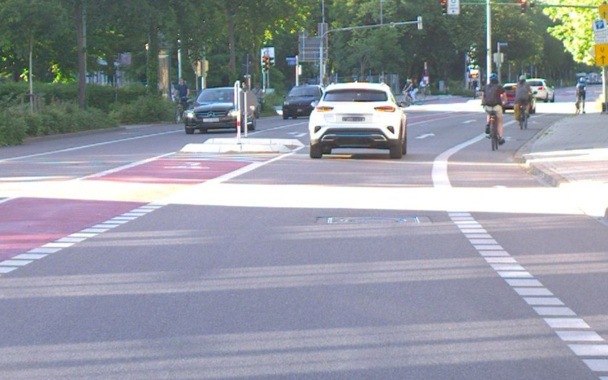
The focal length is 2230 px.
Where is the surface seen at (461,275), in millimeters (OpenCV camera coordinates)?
(1262, 675, 17907)

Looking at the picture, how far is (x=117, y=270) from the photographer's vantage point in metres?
18.1

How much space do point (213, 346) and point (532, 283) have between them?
15.6 feet

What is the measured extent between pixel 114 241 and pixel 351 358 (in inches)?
357

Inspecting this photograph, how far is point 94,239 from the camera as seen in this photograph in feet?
70.3

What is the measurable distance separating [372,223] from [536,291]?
784cm

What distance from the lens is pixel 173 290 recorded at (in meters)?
16.5

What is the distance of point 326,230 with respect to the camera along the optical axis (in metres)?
23.0

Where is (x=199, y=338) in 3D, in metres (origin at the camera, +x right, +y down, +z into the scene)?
(-0.63, 0.89, 13.45)

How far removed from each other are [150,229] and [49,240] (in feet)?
6.94

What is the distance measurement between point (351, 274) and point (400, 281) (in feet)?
1.61

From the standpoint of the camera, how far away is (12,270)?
18.1 metres

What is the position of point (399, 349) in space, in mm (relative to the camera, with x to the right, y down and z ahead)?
(552, 916, 12997)

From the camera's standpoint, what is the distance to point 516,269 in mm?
18433

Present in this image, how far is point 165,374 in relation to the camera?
11.8m

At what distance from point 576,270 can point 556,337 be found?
4.79m

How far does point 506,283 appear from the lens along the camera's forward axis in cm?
1731

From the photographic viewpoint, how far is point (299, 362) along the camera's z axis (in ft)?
40.6
